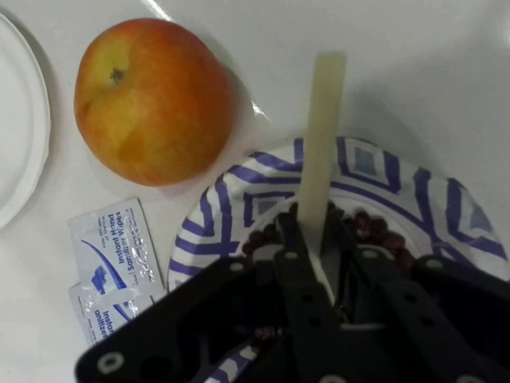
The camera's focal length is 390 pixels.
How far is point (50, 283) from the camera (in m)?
0.24
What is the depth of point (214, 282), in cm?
11.2
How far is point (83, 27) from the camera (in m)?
0.23
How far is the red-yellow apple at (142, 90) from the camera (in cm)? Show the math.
Physical size ≈ 7.5 cm
Opposite edges: (98, 36), (206, 168)
Size in pixels = √((206 − 98)² + (168 − 36)²) = 171 px
Distance = focal length × physical size / size in pixels = 390 × 7.5 / 171 = 17.1 cm
